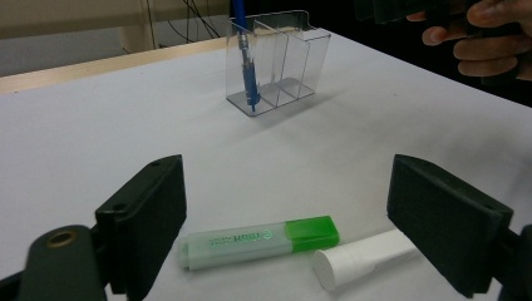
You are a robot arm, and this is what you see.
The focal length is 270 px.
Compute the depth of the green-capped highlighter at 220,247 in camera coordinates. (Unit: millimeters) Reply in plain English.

The camera sees the green-capped highlighter at 220,247 at a depth of 191 mm.

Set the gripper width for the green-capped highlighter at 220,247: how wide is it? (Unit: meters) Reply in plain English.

Edge to edge, the green-capped highlighter at 220,247 spans 0.023 m.

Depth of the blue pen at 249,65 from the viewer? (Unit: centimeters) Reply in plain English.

The distance from the camera to the blue pen at 249,65 is 30.6 cm.

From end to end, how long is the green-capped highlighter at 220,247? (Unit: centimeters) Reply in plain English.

The real-world length of the green-capped highlighter at 220,247 comes to approximately 11.9 cm.

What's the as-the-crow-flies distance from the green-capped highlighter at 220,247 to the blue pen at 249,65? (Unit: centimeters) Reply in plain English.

The straight-line distance between the green-capped highlighter at 220,247 and the blue pen at 249,65 is 20.0 cm.

